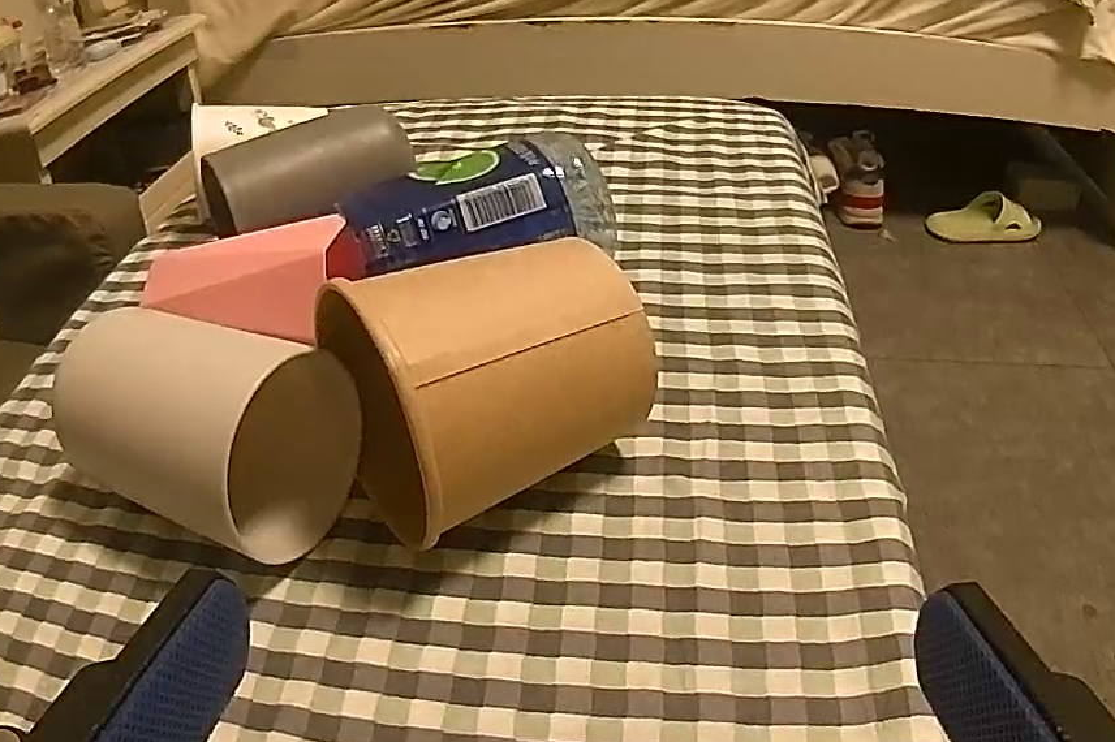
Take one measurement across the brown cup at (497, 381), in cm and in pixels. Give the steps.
True size ≈ 7.0 cm
Opposite edges: (460, 259), (530, 485)
Size in the image = √((530 − 460)² + (485 − 259)²) = 237 px
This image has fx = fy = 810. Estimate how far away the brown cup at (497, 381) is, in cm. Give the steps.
Depth = focal length × true size ÷ size in the image = 810 × 7.0 ÷ 237 = 23.9 cm
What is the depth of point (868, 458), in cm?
27.5
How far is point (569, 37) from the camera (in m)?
1.220
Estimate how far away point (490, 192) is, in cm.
31.7
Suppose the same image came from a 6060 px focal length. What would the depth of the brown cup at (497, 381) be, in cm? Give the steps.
Depth = focal length × true size ÷ size in the image = 6060 × 7.0 ÷ 237 = 179.0 cm
